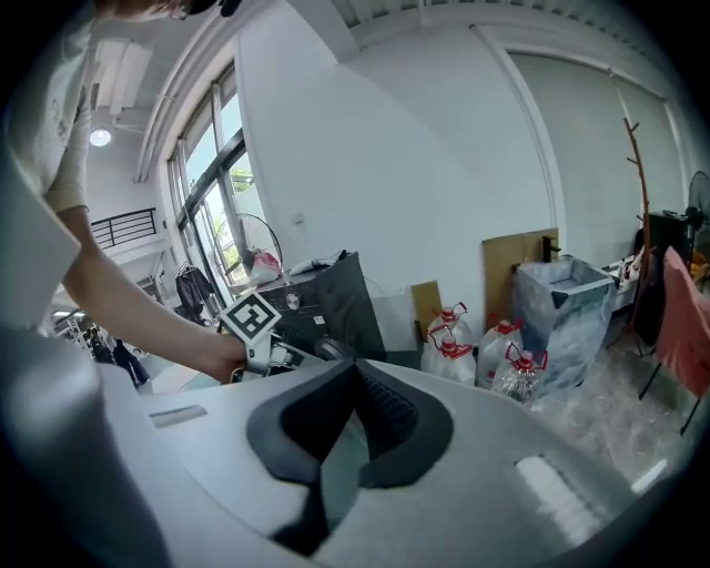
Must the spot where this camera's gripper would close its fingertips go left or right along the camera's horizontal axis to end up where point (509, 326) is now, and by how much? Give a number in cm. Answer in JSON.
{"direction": "right", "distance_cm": 80.8}

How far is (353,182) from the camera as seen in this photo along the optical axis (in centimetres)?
108.1

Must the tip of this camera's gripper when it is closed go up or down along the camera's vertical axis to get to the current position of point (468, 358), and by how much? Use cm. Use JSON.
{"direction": "down", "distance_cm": 28.4}

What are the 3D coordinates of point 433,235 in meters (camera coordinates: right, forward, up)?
(0.495, 1.032, 0.269)

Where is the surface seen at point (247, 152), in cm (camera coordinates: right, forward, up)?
(-107.7, 125.6, 122.3)

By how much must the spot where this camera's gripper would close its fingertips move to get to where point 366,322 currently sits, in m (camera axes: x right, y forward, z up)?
(0.059, 0.839, -0.208)

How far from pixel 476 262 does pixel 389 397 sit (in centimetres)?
121.2

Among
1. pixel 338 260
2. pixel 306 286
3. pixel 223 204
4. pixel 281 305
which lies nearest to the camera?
pixel 306 286

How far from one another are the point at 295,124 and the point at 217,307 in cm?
399.9

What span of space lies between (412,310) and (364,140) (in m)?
1.22

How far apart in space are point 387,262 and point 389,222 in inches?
11.15

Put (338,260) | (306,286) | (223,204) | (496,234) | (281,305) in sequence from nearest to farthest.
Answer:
(306,286)
(281,305)
(338,260)
(496,234)
(223,204)

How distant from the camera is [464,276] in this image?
1.05 metres

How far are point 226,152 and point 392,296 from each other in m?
2.63

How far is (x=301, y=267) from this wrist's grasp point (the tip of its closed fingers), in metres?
0.73

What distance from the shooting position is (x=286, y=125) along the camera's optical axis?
1054 mm

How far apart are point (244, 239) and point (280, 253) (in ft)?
1.20

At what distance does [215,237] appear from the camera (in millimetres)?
2275

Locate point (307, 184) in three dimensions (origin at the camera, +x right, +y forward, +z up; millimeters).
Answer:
(-388, 1195, 721)

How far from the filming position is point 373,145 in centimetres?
94.8

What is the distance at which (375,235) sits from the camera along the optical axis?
1166 mm

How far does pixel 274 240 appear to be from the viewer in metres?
1.22

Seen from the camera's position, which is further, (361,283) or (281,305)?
(361,283)

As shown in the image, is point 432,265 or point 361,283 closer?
point 361,283

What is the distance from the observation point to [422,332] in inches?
48.63

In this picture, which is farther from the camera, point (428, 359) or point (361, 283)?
point (361, 283)

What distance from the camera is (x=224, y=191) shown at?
179.3 centimetres
